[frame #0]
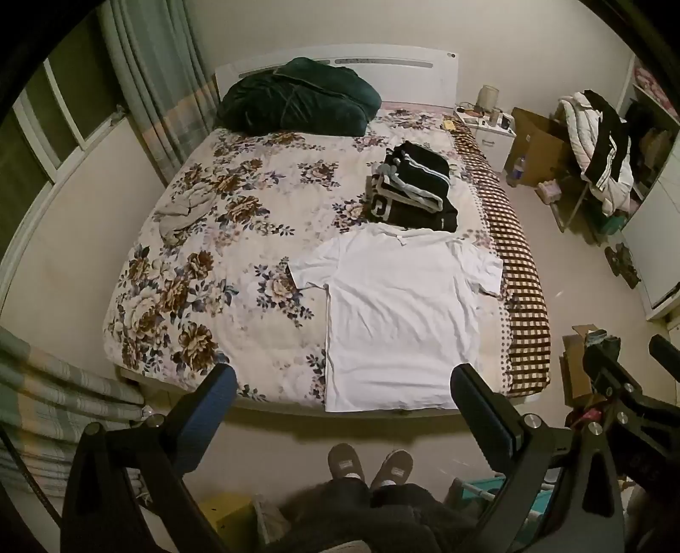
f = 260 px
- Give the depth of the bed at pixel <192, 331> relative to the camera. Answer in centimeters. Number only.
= 52.1
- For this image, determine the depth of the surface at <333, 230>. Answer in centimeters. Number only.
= 62.5
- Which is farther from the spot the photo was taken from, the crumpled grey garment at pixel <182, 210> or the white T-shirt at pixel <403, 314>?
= crumpled grey garment
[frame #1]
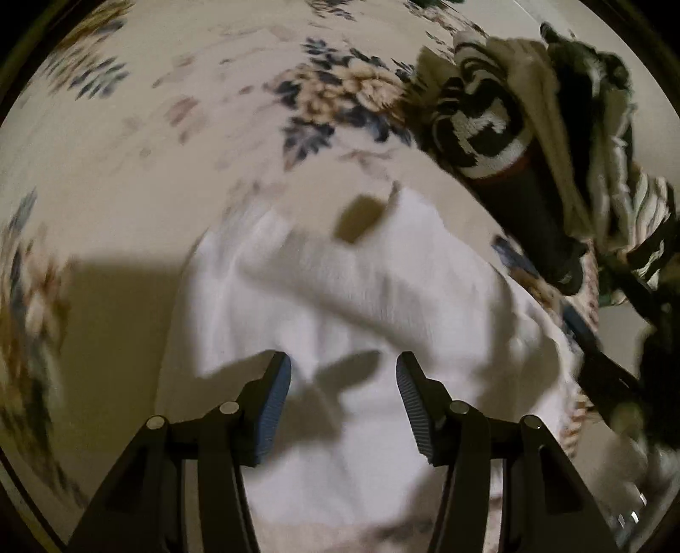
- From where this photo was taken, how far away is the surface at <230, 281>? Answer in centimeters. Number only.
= 12.7
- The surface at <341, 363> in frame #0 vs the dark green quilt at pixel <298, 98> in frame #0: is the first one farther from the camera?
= No
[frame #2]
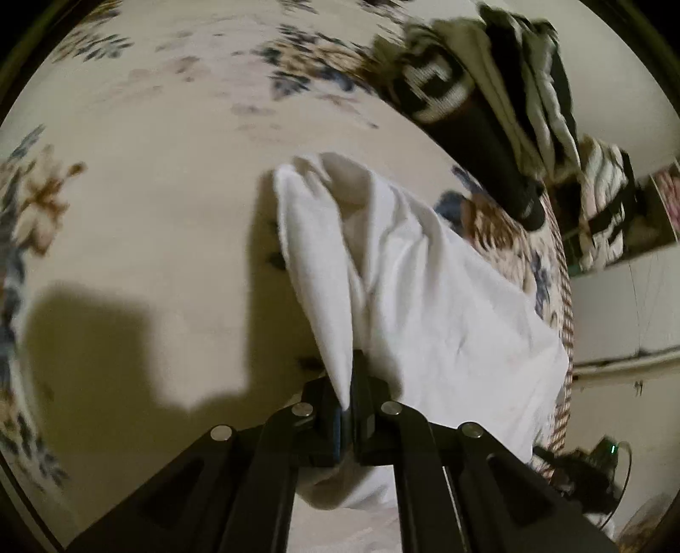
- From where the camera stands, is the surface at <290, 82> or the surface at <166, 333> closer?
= surface at <166, 333>
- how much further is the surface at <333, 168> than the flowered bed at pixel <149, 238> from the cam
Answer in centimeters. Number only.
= 4.5
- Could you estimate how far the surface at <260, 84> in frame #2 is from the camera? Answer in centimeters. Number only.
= 15.6
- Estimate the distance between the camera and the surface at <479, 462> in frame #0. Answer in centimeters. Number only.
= 63.6
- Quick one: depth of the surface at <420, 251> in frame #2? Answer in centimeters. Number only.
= 15.3
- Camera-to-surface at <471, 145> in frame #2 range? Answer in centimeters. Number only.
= 24.9
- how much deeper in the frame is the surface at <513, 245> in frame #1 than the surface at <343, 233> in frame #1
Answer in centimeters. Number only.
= 7.8
